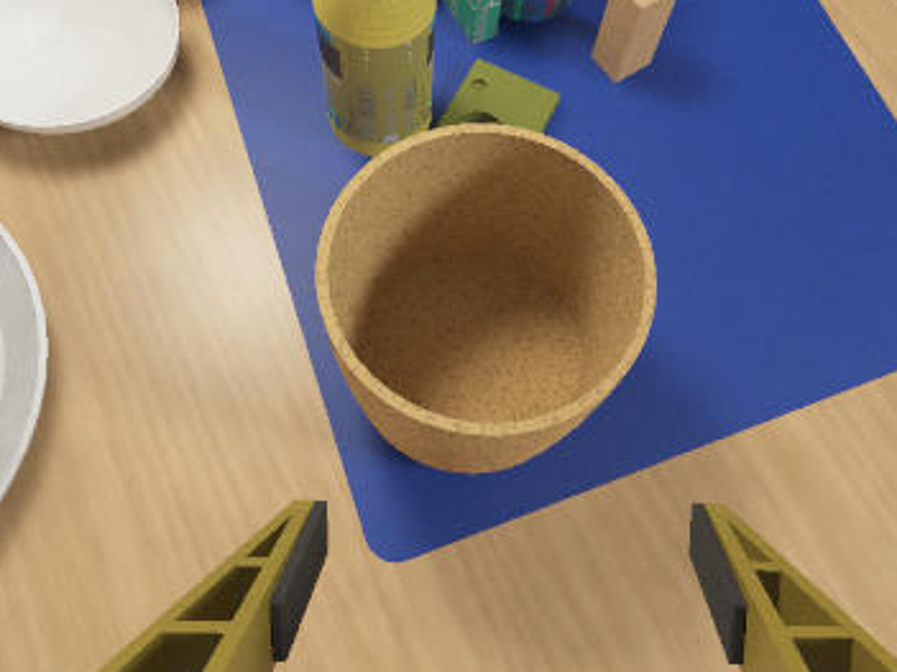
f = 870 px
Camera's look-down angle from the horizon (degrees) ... 70
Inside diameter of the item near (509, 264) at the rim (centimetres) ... 13.3
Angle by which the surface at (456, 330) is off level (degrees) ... 0
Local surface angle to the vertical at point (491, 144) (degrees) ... 3
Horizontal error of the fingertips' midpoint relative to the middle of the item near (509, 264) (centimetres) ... 12.9
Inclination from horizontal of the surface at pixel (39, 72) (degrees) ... 0
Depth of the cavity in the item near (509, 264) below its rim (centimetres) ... 11.0
